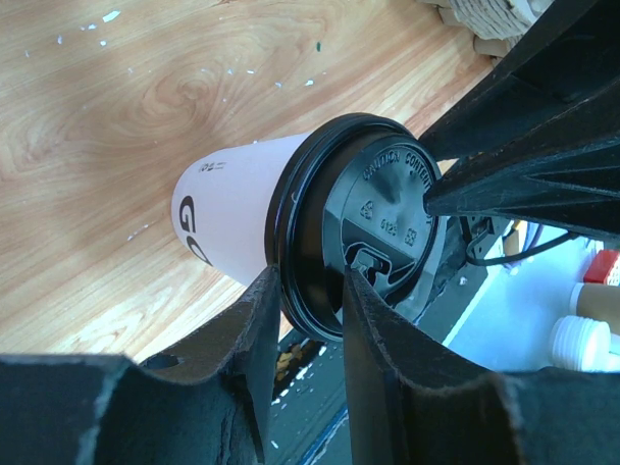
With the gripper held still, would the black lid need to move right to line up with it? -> No
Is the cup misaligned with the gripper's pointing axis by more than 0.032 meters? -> No
